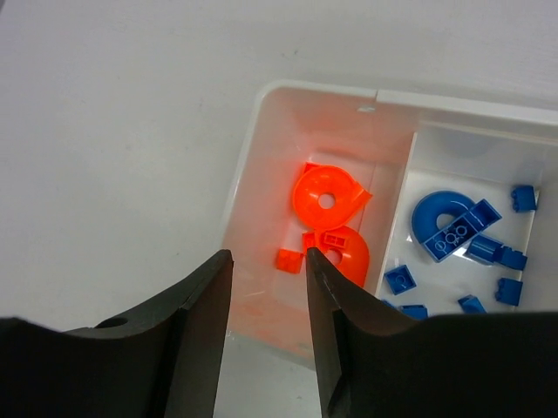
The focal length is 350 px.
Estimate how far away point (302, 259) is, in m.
0.26
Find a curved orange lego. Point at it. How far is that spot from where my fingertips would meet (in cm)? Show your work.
Where the fingertips would meet: pixel (268, 256), depth ≈ 14.9 cm
Curved orange lego: pixel (320, 180), depth ≈ 25.0 cm
Ahead = object depth - fingertip depth = 25.0 - 14.9 = 10.1 cm
Right of the fingertips ≈ 3.4 cm
Down from the fingertips ≈ -4.2 cm
Total distance = √(ahead² + right² + down²) = √(10.1² + 3.4² + (-4.2)²) = 11.5 cm
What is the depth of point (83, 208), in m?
0.33
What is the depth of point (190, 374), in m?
0.08
